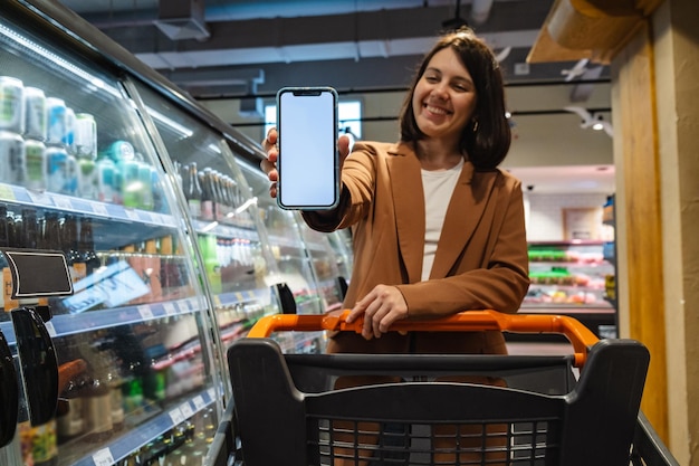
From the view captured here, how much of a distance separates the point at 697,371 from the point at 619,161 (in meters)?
1.30

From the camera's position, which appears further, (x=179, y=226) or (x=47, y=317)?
(x=179, y=226)

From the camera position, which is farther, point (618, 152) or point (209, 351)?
point (618, 152)

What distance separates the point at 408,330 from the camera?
1.09 meters

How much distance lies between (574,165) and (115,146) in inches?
362

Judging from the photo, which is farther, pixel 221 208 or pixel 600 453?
pixel 221 208

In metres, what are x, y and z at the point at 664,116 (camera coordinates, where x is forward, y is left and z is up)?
(2.53, -1.38, 0.51)

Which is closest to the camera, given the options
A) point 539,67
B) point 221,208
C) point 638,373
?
point 638,373

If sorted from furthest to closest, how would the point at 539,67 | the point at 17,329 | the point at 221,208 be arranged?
the point at 539,67 → the point at 221,208 → the point at 17,329

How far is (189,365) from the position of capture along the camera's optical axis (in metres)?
2.46

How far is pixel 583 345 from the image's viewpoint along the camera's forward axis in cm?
98

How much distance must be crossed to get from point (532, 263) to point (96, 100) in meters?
7.76

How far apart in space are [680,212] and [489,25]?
5340 mm

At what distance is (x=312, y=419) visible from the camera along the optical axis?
83 centimetres

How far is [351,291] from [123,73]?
1.22 m

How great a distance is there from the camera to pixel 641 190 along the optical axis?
8.97ft

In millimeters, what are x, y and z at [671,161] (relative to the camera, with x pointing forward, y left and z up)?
(2455, -1372, 304)

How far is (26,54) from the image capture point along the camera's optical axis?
1588mm

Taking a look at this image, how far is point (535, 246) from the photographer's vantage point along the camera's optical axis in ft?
29.0

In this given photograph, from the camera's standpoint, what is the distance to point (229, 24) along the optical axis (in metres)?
7.37

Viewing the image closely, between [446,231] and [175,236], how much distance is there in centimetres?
142

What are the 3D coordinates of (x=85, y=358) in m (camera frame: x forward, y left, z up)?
(1.75, 0.80, -0.38)

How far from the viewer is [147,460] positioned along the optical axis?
6.48 ft
